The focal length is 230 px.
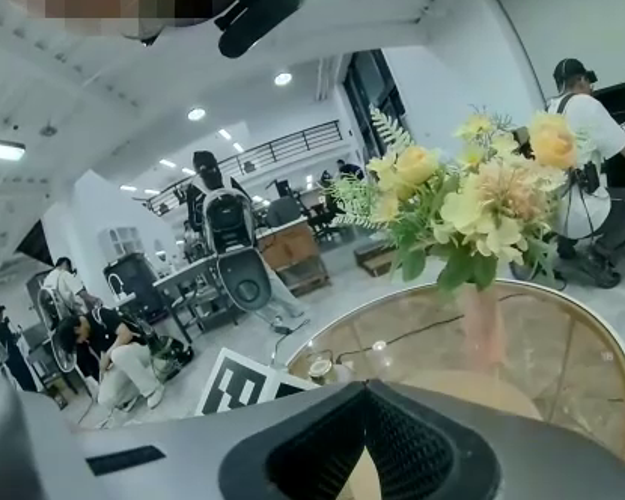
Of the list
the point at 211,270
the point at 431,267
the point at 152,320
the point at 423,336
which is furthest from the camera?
the point at 152,320

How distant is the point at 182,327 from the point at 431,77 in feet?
15.146

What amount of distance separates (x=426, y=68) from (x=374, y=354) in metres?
3.880

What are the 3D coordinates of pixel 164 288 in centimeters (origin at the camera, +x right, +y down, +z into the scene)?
(-162.0, 38.6, 234.0)

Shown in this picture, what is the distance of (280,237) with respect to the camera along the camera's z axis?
231.0cm

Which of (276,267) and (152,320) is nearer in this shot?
(276,267)

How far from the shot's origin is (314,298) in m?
2.220

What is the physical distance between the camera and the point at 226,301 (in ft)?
8.384

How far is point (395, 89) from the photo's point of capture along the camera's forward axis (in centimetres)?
404.4

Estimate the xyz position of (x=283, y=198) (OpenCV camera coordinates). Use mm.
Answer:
(-363, -646, 2859)

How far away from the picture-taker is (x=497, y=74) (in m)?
1.581

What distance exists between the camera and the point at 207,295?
265.4cm

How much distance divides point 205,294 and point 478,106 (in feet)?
13.055

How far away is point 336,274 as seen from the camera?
8.689 ft

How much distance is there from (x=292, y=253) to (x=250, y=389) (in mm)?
2187

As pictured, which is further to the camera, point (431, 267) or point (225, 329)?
point (225, 329)

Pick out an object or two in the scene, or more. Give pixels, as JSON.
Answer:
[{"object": "person", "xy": [594, 170]}]

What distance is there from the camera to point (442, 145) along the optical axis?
3020 millimetres
